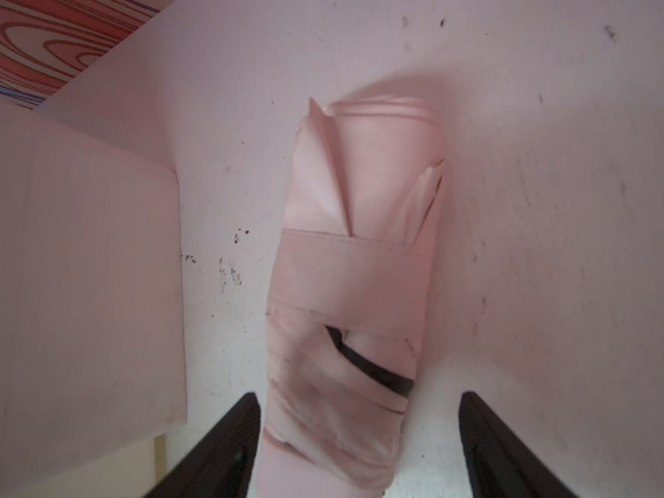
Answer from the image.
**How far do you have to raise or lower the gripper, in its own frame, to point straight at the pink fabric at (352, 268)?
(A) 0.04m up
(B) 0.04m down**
A

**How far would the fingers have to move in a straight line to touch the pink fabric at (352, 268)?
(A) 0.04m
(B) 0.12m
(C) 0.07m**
A

